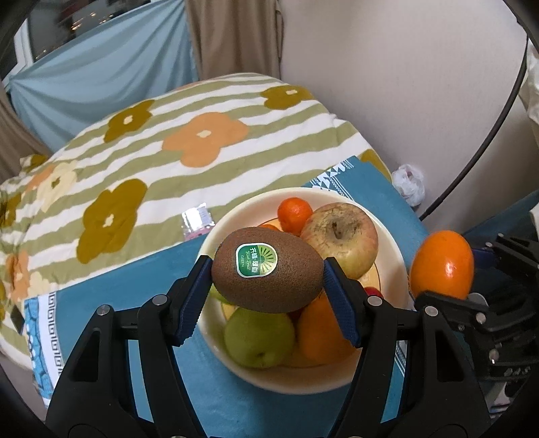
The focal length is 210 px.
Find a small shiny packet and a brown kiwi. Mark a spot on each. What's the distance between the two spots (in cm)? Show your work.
Small shiny packet: pixel (197, 219), depth ~ 46.0 cm
Brown kiwi: pixel (266, 268), depth ~ 9.4 cm
Difference across the image ~ 16.2 cm
Depth difference = 46.0 - 9.4 = 36.6 cm
Distance = sqrt(difference across the image**2 + depth difference**2) = sqrt(16.2**2 + 36.6**2) = 40.0 cm
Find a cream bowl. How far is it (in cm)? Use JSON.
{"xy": [398, 256], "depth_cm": 17.2}
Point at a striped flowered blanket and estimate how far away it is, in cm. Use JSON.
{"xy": [168, 142], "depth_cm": 62.3}
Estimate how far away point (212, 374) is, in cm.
13.9
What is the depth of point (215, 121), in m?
0.69
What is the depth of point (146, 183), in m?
0.52
